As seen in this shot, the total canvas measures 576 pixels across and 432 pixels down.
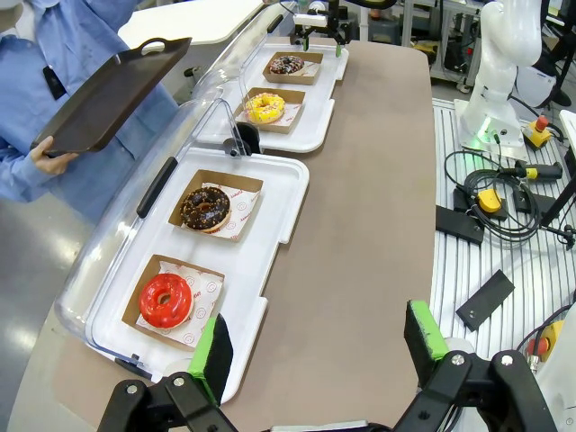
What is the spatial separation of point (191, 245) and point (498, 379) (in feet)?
1.734

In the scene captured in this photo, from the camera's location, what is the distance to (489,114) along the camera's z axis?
29.69 inches

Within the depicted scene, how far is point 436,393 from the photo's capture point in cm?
7.6

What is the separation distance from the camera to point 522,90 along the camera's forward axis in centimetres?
165.8

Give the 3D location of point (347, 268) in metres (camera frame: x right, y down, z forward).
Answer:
(0.098, 0.077, 0.516)

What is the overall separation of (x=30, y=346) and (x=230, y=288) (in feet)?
5.460

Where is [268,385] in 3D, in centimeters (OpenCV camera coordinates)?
(-2.6, 23.6, 42.7)

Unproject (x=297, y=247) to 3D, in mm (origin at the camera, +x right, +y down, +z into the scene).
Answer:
(18, 46, 545)

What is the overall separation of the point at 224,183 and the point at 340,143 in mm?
256

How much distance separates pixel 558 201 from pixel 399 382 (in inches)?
19.72

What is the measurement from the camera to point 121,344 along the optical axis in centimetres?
45.5

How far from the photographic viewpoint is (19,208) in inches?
73.46

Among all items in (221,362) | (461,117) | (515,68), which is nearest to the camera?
(221,362)

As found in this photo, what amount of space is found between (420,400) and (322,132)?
2.067 feet

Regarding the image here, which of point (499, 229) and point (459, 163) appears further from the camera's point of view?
point (459, 163)

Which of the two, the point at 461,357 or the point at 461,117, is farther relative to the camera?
the point at 461,117

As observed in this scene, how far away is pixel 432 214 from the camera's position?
55.4 cm

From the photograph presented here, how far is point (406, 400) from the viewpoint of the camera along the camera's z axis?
394 millimetres

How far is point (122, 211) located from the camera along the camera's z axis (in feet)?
1.246

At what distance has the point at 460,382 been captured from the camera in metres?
0.078

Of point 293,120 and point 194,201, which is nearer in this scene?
point 194,201

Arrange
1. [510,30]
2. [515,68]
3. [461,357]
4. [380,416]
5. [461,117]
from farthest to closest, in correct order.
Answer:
[461,117]
[515,68]
[510,30]
[380,416]
[461,357]

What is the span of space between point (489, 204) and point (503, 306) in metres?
0.246
